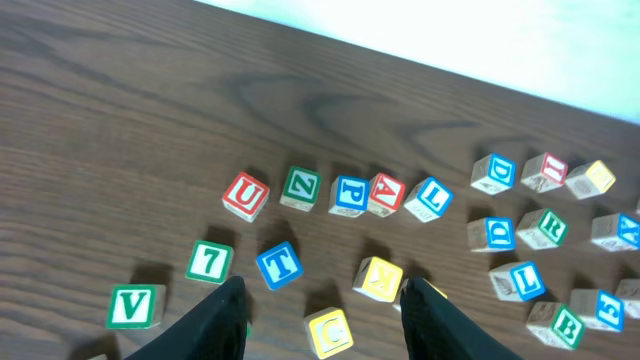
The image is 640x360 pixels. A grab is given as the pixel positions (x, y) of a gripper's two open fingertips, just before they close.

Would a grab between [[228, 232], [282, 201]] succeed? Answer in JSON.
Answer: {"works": false, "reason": "misses"}

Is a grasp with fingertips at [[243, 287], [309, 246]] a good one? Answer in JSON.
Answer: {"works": true}

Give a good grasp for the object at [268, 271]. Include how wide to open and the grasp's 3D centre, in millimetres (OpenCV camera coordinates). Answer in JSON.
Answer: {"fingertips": [[250, 281], [304, 252]], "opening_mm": 53, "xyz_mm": [-39, 76, 287]}

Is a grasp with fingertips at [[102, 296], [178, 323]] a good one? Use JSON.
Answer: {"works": true}

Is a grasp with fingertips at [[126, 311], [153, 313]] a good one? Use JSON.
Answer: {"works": false, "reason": "too_narrow"}

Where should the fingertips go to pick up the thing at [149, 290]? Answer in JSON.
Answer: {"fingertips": [[105, 305], [177, 306]]}

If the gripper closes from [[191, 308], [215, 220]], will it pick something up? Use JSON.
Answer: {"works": true}

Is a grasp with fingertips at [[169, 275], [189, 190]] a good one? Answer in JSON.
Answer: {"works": false, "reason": "misses"}

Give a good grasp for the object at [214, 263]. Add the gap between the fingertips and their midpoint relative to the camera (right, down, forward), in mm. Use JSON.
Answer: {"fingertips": [[181, 257], [243, 269]], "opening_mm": 52, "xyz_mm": [-94, 71, 277]}

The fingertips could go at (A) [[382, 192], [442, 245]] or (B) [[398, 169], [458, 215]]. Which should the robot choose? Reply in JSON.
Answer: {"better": "B", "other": "blocked"}

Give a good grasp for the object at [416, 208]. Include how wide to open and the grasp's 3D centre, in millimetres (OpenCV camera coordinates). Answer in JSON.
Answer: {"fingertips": [[405, 230], [440, 176]], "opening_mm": 76, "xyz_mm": [105, 23, 336]}

